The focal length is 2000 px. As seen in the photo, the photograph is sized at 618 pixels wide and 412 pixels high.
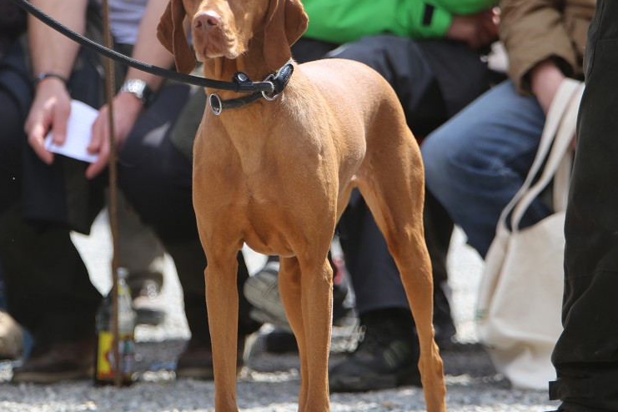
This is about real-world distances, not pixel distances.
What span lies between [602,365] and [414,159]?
1.47 metres

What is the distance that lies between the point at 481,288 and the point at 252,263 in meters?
8.70

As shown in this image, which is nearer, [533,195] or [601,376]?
[601,376]

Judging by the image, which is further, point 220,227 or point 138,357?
point 138,357

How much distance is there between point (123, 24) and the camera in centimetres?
987

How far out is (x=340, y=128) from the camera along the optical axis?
5.90 m

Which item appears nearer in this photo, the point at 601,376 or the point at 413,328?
the point at 601,376

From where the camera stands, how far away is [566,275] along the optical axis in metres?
5.44

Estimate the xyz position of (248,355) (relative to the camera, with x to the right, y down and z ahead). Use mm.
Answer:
(-307, 765, 10241)

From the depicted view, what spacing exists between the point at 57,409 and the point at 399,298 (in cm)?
162

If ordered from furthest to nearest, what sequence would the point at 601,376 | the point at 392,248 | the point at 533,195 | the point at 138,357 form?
the point at 138,357
the point at 533,195
the point at 392,248
the point at 601,376

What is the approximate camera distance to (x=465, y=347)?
35.3 ft

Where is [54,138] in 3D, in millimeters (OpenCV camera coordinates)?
(-1124, -301, 8833)

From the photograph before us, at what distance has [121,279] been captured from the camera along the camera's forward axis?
29.3ft

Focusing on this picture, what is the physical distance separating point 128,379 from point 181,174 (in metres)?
0.94

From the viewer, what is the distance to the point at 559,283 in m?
8.28

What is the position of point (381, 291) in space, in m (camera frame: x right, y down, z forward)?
(0.32, 0.37, 8.76)

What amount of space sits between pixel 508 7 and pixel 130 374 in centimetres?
241

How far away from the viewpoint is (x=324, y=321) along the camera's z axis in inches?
218

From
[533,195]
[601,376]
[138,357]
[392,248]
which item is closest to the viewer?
[601,376]

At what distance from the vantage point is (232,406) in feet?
18.3

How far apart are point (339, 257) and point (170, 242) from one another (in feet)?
13.9

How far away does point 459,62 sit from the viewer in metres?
9.45
